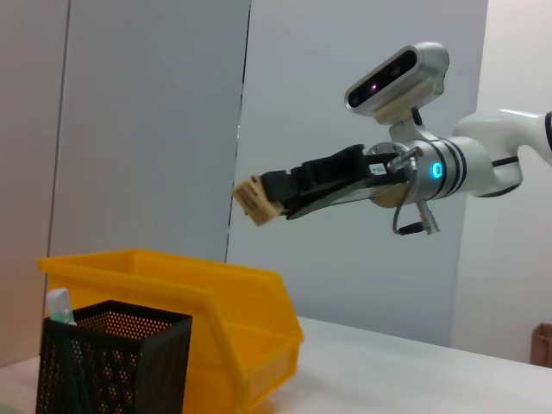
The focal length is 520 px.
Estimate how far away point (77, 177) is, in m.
0.603
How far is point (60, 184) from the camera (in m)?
0.581
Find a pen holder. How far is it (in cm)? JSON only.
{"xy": [112, 366], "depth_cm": 32.1}
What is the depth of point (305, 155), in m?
0.926
